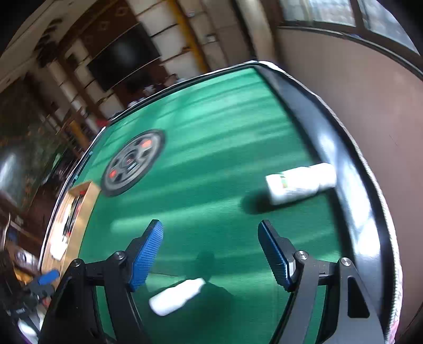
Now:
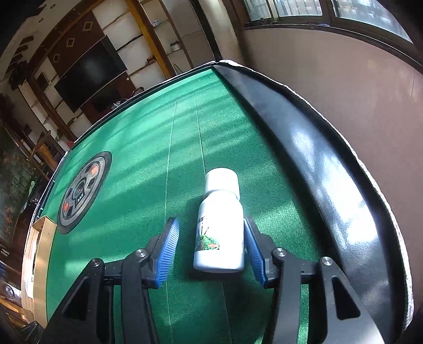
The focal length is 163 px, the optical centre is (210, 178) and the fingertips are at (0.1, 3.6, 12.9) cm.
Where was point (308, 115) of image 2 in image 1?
[334, 126]
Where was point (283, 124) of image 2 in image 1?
[314, 128]
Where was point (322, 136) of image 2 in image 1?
[344, 146]
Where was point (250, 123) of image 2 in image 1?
[289, 122]
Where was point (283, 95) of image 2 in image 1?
[315, 103]
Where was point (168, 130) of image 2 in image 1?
[222, 118]
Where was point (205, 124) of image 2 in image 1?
[255, 117]
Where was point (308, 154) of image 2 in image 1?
[333, 159]
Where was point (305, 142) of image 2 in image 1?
[331, 148]
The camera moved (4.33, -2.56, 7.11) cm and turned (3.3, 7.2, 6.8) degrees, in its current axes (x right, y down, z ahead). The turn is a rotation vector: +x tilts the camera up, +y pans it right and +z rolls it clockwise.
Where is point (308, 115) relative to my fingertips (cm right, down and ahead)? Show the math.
Match in image 1: (334, 126)
Lens distortion: too large to triangulate
Estimated depth ≈ 16.8 cm
Right of the camera ≈ 12.4 cm
Down from the camera ≈ -7.9 cm
From the fingertips = (right, down, depth) - fingertips = (12.4, -7.9, 16.8) - (0.1, 3.6, 12.9) = (12.3, -11.5, 3.9) cm
Between the fingers? no
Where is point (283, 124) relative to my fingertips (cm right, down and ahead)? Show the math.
Match in image 1: (314, 128)
Lens distortion: too large to triangulate
Estimated depth ≈ 17.3 cm
Right of the camera ≈ 8.6 cm
Down from the camera ≈ -6.4 cm
From the fingertips = (right, down, depth) - fingertips = (8.6, -6.4, 17.3) - (0.1, 3.6, 12.9) = (8.5, -10.0, 4.4) cm
Between the fingers? no
